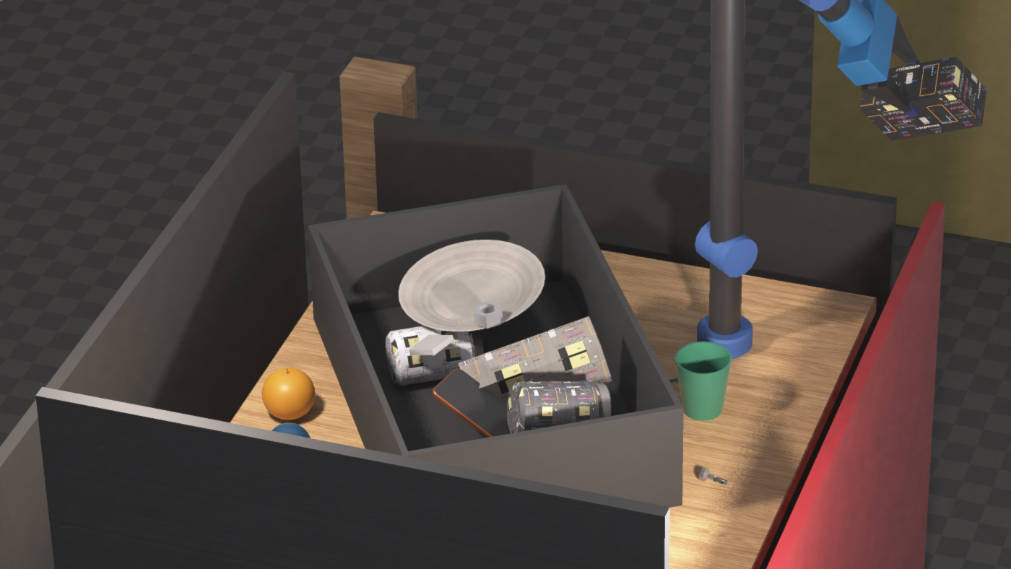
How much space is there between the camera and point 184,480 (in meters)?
4.743

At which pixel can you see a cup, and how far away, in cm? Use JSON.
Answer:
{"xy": [703, 378], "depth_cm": 534.8}

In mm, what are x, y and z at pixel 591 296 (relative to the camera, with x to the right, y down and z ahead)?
(129, 18, 5537)

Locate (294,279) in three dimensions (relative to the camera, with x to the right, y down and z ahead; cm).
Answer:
(-33.8, -0.8, 596.7)

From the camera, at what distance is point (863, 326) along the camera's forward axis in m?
5.598

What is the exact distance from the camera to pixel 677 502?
5.233m

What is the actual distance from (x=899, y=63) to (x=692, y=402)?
1.790 meters

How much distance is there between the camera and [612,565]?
15.043ft

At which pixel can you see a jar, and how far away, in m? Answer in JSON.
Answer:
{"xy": [429, 365], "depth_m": 5.443}

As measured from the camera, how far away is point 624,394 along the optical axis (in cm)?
543.4

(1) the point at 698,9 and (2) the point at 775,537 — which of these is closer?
(2) the point at 775,537

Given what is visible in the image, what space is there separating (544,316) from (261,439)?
1.042 m

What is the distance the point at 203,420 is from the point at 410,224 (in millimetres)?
951

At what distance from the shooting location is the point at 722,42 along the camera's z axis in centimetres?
523.9

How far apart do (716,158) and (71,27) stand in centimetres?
285.3

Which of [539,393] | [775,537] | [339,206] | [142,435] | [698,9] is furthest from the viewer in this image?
[698,9]

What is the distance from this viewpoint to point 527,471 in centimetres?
513.2

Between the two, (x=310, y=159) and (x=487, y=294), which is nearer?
(x=487, y=294)

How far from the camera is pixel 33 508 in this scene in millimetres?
5100
